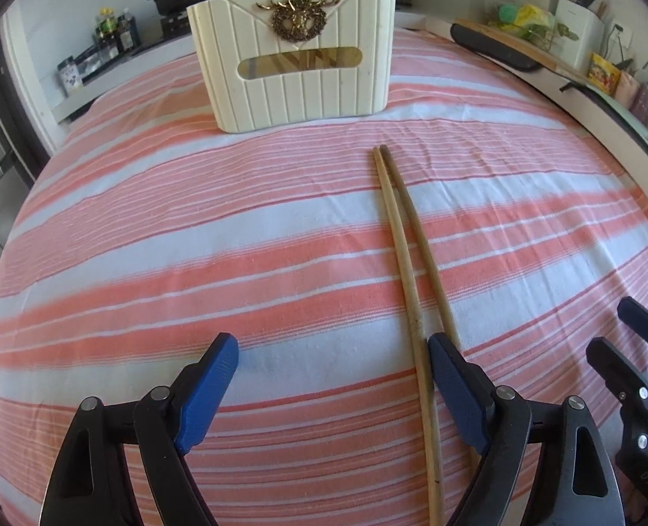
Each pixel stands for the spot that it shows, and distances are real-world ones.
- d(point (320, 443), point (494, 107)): 14in
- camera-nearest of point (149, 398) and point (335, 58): point (149, 398)
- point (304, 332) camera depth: 5in
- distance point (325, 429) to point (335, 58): 9in
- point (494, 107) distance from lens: 9in
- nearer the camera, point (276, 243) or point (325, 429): point (325, 429)
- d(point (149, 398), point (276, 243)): 4in
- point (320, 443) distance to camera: 4in
